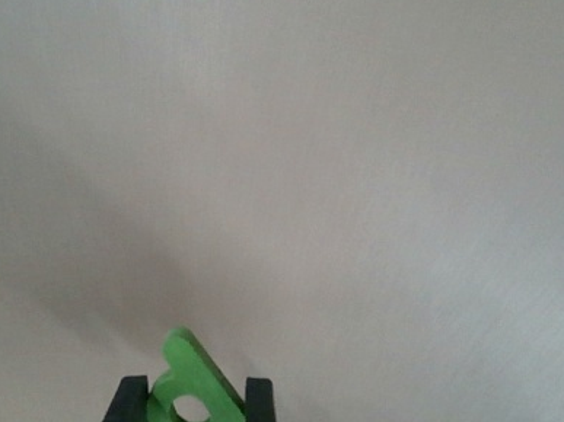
Figure out whether the spot at [490, 120] or the spot at [225, 397] is nearer the camera.
The spot at [225, 397].

Estimate, in the real 3D scene, the distance from the spot at [214, 344] to the spot at [318, 64].
10.0 centimeters.

Could you estimate how far the spot at [222, 336] is from the camera?
19.3 centimeters.

The spot at [214, 344] — depth?
19.4 centimeters.

